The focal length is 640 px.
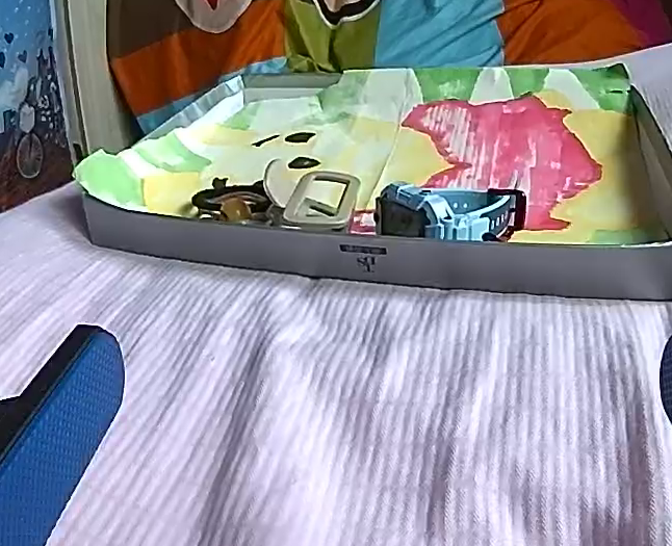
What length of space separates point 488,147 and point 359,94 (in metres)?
0.131

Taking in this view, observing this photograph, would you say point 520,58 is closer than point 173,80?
Yes

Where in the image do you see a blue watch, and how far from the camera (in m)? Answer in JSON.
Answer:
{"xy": [451, 215], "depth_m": 0.310}

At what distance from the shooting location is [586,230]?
0.352 meters

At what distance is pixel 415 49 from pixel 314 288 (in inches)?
42.61

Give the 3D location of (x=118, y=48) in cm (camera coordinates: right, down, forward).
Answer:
(-54.6, -53.0, 143.7)

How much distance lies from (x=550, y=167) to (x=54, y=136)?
115.5 centimetres

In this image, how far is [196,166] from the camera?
18.28 inches

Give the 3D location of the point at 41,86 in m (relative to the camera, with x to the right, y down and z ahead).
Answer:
(-0.615, -0.356, 1.178)

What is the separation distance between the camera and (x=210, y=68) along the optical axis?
4.506 ft

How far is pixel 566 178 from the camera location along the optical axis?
40.7 cm

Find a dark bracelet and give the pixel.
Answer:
(226, 203)

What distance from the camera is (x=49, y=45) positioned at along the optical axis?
3.932ft

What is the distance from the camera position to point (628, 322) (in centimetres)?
27.0

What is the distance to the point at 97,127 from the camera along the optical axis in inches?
57.39

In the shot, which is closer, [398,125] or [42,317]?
[42,317]

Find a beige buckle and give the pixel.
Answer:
[321, 200]

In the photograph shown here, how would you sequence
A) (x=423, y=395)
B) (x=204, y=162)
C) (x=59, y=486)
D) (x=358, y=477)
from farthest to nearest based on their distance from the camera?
(x=204, y=162), (x=423, y=395), (x=358, y=477), (x=59, y=486)

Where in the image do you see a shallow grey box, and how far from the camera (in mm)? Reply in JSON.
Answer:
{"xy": [382, 262], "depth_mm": 321}

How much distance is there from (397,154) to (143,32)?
1183mm

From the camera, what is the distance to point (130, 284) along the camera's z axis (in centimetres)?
33.7
